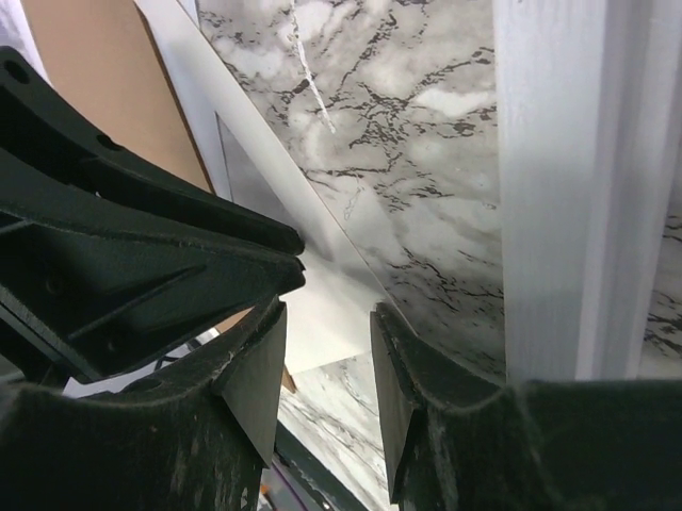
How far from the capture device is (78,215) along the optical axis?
0.120 metres

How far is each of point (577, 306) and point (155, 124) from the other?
0.234 m

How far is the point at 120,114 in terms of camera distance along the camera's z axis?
0.272 m

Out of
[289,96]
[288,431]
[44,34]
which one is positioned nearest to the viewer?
[289,96]

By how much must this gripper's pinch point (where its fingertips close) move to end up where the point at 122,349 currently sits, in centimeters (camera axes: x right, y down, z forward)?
(-7.7, 1.4, 0.4)

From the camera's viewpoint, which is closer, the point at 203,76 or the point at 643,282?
the point at 643,282

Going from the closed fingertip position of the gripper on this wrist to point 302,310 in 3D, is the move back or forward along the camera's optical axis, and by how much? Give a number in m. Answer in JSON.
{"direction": "forward", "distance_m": 0.059}

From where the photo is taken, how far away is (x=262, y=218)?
16.3cm

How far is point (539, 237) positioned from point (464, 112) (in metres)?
0.032

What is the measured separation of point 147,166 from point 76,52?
19.3cm

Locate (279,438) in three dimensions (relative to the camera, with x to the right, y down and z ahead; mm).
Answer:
(-65, 181, 420)

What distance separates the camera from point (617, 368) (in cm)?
8.8

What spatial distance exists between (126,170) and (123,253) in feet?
0.101

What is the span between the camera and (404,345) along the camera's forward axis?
0.101 meters

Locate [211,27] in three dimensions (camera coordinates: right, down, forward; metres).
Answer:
(-0.046, -0.080, 0.143)

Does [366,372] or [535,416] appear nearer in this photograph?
[535,416]

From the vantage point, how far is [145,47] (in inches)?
7.42

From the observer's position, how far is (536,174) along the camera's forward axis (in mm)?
65

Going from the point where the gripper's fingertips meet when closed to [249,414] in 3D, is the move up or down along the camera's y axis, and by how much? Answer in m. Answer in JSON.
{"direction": "down", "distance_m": 0.019}

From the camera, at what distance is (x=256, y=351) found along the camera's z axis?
0.109 meters

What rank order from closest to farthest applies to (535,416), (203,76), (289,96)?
(535,416) < (289,96) < (203,76)

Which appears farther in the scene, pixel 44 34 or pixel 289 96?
pixel 44 34

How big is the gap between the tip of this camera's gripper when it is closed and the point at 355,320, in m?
0.025

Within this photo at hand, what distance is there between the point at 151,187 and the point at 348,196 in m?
0.072

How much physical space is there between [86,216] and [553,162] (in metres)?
0.122

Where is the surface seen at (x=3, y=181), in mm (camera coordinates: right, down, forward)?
(-91, -21, 110)

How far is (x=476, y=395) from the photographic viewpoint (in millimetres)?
70
